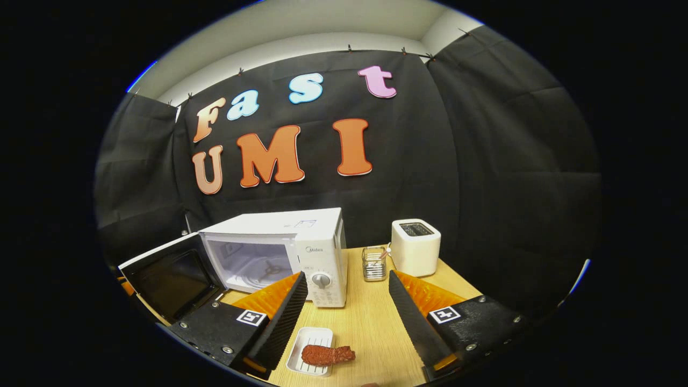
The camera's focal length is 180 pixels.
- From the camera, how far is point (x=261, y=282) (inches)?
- 15.7 inches
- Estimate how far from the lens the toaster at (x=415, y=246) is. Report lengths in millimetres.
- 413 millimetres
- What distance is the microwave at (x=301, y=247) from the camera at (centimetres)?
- 30.8 centimetres
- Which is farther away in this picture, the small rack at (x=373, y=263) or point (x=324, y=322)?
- the small rack at (x=373, y=263)
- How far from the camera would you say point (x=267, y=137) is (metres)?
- 0.710 metres
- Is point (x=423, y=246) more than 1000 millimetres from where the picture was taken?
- no
